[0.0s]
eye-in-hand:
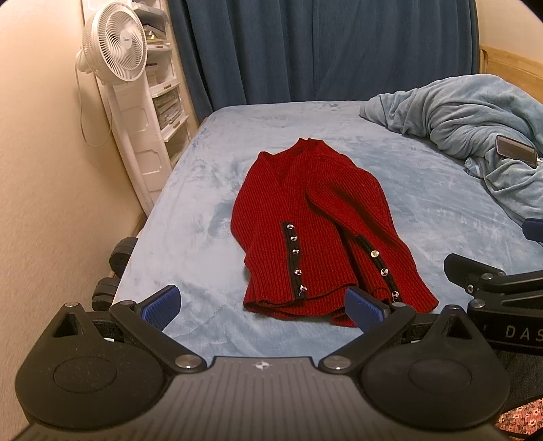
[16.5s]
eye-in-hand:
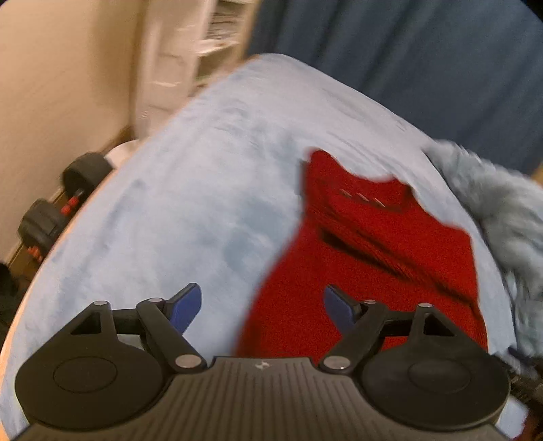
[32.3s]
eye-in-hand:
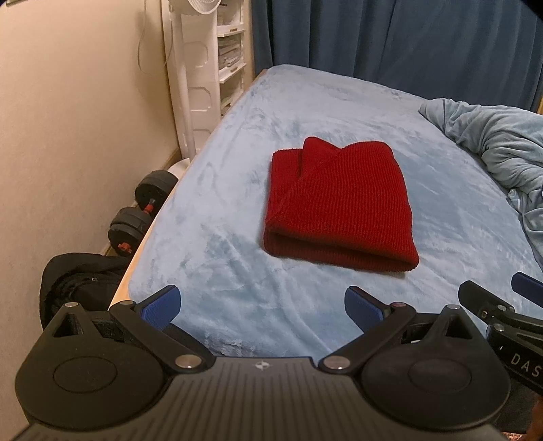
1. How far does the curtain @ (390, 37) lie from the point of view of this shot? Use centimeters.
Around 100.9 centimetres.
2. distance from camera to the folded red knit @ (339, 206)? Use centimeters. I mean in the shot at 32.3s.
Around 37.2 centimetres.
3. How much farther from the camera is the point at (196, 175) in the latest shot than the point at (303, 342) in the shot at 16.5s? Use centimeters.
30.0 centimetres.
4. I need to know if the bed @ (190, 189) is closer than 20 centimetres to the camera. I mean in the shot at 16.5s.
Nope.
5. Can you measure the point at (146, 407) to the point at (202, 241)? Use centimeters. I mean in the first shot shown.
Around 48.5 centimetres.
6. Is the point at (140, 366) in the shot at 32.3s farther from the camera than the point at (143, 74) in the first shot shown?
Nope.
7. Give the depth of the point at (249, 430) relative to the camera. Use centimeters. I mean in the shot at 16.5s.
Around 3.8 centimetres.
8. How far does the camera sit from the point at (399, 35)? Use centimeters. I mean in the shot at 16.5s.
Around 82.6 centimetres.
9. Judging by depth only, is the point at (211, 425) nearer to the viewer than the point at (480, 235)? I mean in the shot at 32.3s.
Yep.
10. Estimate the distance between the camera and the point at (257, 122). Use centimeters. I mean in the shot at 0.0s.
Around 115.3 centimetres.
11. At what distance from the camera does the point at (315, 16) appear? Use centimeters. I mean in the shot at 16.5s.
Around 84.6 centimetres.
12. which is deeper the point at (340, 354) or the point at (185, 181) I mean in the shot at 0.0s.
The point at (185, 181).
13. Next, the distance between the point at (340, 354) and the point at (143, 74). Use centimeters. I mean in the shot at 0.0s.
Around 118.7 centimetres.
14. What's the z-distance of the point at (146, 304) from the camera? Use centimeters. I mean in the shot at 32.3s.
Around 10.2 centimetres.
